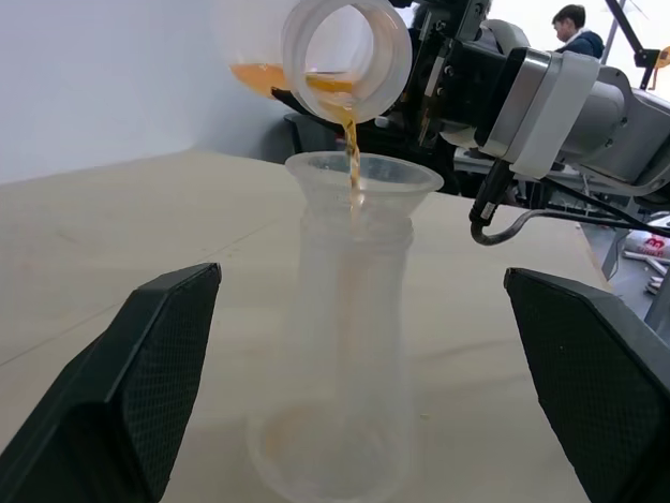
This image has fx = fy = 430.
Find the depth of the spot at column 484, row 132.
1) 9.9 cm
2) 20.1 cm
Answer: 2
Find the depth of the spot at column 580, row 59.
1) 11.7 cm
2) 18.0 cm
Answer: 2
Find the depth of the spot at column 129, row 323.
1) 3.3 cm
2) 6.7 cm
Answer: 2
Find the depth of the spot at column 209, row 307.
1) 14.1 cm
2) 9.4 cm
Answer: 2
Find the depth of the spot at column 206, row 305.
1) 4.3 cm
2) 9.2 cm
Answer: 2
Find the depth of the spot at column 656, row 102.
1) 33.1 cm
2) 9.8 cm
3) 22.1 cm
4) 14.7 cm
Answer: 3
